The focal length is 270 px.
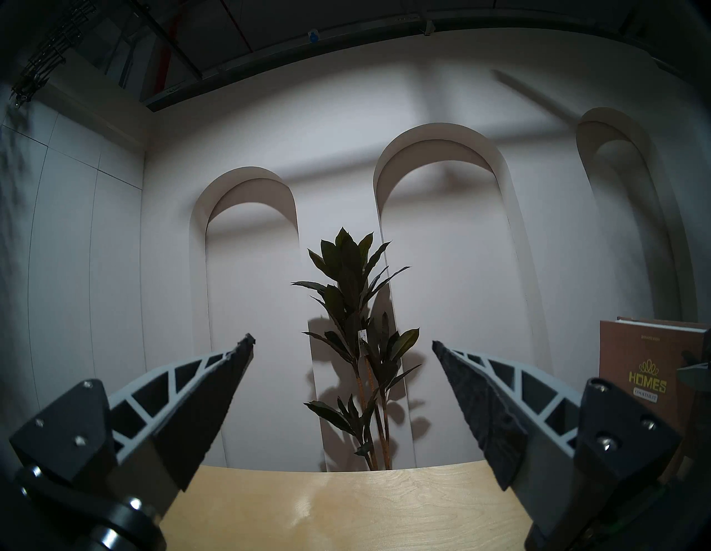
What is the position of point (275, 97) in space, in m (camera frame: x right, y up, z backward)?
(-0.518, 1.255, -1.797)

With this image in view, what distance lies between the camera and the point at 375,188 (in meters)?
1.712

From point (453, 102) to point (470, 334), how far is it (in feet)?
4.729

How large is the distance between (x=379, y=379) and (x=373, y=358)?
115 millimetres

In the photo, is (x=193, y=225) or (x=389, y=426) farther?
(x=193, y=225)

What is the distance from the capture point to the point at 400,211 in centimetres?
173.6

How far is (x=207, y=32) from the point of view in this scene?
283.6cm

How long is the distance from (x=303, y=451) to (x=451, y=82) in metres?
2.555

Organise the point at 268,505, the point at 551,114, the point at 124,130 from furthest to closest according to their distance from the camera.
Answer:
1. the point at 124,130
2. the point at 551,114
3. the point at 268,505

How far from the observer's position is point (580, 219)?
134.7 cm

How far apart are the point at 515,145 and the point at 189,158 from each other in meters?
2.183

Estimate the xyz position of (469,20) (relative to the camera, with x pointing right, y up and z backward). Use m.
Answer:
(0.902, 1.893, -1.629)

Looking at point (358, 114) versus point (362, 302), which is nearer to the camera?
point (362, 302)

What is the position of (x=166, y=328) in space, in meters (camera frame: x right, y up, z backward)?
(-1.212, -0.362, -1.689)

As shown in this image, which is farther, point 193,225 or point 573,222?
point 193,225

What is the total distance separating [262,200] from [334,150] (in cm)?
63.7

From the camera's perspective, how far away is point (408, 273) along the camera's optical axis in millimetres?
1681

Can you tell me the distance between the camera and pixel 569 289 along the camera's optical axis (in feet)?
4.313

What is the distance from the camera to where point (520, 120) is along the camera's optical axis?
1.480 metres

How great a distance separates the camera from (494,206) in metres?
1.627

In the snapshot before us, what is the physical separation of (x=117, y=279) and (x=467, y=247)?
2235 millimetres

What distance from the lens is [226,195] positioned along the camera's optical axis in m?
1.965

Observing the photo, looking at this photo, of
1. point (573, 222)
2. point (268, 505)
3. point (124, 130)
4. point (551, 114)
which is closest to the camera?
point (268, 505)
